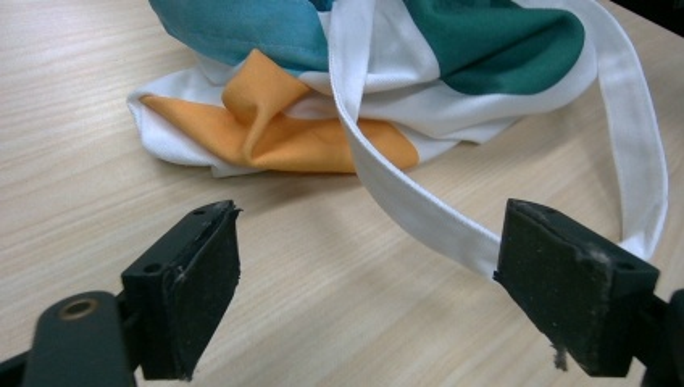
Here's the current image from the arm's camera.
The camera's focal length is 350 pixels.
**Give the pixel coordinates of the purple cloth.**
no purple cloth visible

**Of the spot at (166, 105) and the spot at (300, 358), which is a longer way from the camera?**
spot at (166, 105)

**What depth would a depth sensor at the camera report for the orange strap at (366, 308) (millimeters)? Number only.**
orange strap not visible

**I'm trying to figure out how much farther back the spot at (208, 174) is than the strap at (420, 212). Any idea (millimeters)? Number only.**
42

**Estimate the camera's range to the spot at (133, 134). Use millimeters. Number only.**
188

